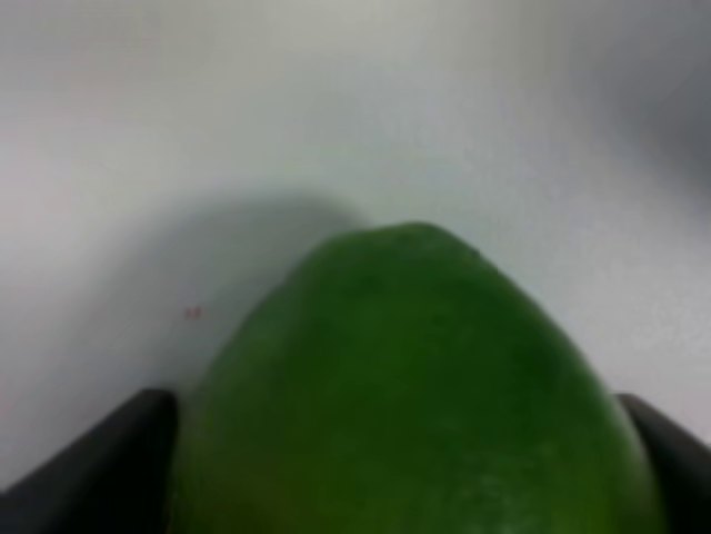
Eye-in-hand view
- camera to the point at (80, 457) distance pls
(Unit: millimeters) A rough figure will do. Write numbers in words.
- Ninety-five millimetres.
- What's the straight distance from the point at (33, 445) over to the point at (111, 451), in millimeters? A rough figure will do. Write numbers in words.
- Thirty-one millimetres.
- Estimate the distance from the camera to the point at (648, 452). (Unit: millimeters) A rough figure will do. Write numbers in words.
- One hundred one millimetres.
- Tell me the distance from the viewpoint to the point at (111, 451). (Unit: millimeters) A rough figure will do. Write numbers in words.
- Ninety-seven millimetres.
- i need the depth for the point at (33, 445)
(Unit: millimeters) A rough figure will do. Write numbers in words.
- One hundred eighteen millimetres.
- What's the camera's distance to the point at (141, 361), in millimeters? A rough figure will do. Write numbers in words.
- One hundred sixteen millimetres.
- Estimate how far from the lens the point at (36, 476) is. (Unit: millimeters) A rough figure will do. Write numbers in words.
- Ninety millimetres.
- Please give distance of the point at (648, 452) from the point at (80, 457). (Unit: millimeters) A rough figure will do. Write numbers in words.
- Eighty-two millimetres.
